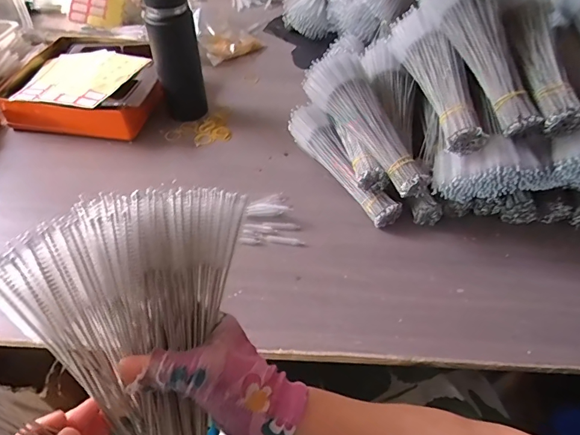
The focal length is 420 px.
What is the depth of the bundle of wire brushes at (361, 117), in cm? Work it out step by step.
Edges: (322, 57), (405, 197)
Physical span: about 24.8 cm
Span in the image = sqrt((405 - 322)^2 + (197 - 57)^2) = 163 px
Depth = focal length * physical span / span in the image = 420 * 24.8 / 163 = 63.9 cm
